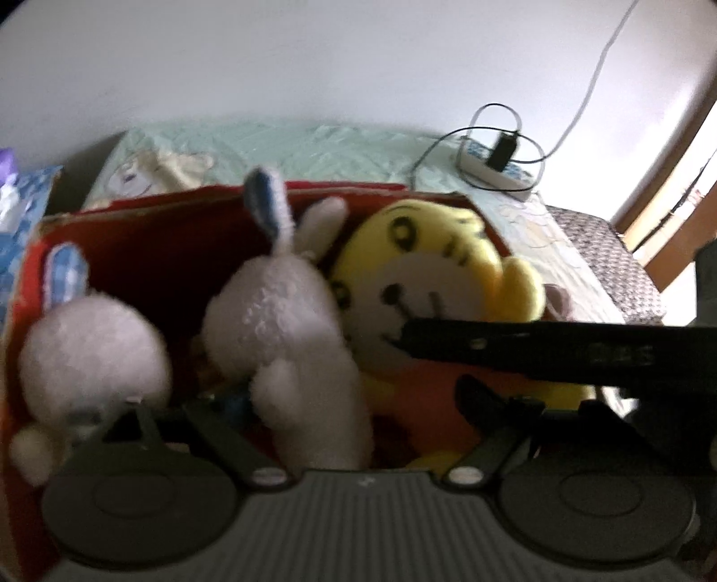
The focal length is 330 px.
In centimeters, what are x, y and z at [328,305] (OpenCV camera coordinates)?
(-1.9, 0.3, 15.1)

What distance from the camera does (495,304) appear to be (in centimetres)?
17.1

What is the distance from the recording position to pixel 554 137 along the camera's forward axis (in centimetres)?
70.9

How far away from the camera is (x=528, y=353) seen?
0.323ft

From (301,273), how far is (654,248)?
1891mm

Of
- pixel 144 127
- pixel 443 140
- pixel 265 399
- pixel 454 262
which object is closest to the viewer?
pixel 265 399

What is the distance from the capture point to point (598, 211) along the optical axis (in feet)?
3.432

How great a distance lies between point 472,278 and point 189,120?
52.4 centimetres

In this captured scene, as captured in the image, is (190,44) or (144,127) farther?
(144,127)

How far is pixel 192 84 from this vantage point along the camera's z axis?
39.1 centimetres

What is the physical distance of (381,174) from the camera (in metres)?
0.474

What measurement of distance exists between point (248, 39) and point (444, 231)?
18.18 inches

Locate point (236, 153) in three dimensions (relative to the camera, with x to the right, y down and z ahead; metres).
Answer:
(-0.186, -0.204, 0.412)

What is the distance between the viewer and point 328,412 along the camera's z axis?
122 millimetres

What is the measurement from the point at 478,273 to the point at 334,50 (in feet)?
1.571

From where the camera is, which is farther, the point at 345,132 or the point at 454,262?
the point at 345,132

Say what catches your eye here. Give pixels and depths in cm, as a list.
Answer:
- white rabbit (287, 340): 12.7 cm

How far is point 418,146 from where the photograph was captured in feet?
1.894
